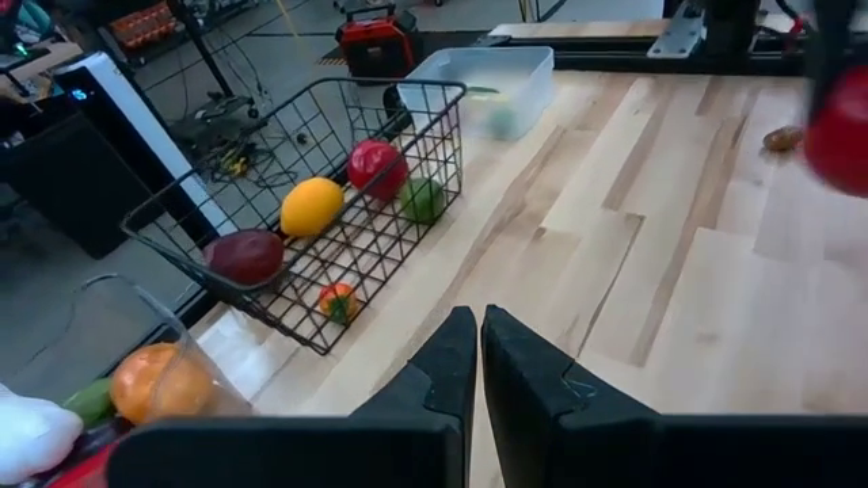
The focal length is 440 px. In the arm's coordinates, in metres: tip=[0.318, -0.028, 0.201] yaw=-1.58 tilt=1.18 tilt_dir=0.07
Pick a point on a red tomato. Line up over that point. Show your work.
Red tomato: pixel (375, 156)
Going straight down, the gripper lands: below the image
Offset right in the image ≈ -0.110 m
Offset up in the image ≈ 0.363 m
Image right, in the arm's axes = (cos(yaw), sin(yaw)) = (cos(-1.58), sin(-1.58)) = (-0.009, -1.000)
Image up, in the arm's axes = (-sin(yaw), cos(yaw)) = (1.000, -0.009)
Move = offset right × image right + offset up × image up = -0.110 × (-0.009, -1.000) + 0.363 × (1.000, -0.009) = (0.364, 0.107) m
New position = tip + move = (0.318, -0.028) + (0.364, 0.107) = (0.682, 0.079) m
Length of the move = √(0.364² + 0.107²) = 0.379 m
Already lined up (within 0.02 m)? 0.379 ≥ 0.02, so no
